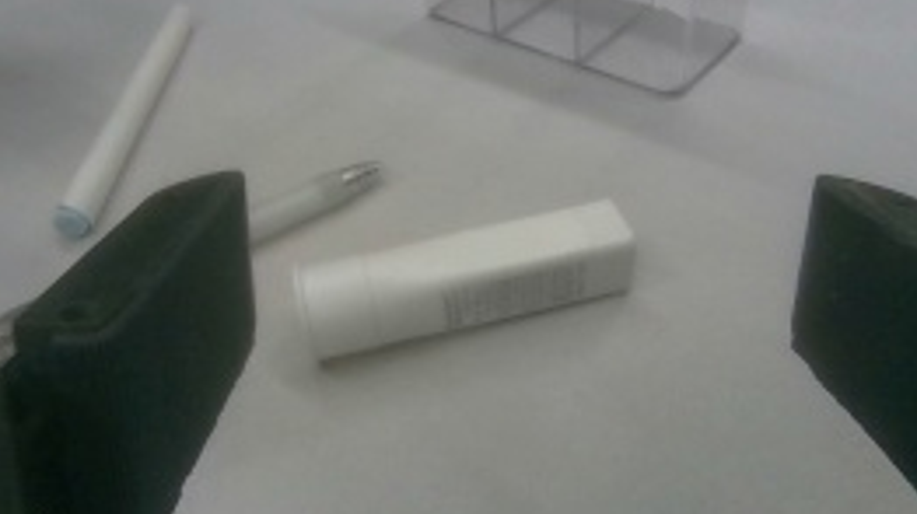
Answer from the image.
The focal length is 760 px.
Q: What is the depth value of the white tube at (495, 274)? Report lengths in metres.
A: about 0.193 metres
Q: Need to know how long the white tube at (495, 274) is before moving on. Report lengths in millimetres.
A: about 85 millimetres
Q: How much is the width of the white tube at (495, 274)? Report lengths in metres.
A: about 0.023 metres
